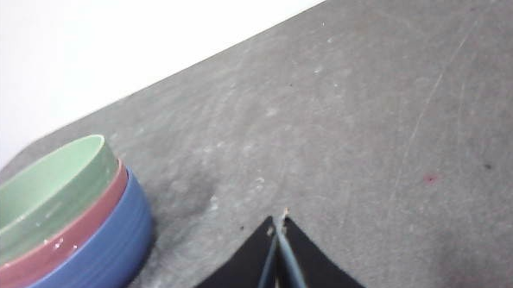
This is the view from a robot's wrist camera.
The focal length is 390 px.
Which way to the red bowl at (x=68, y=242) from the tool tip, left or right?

left

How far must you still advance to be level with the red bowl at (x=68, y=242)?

about 127 mm

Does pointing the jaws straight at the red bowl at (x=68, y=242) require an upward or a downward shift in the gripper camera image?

down

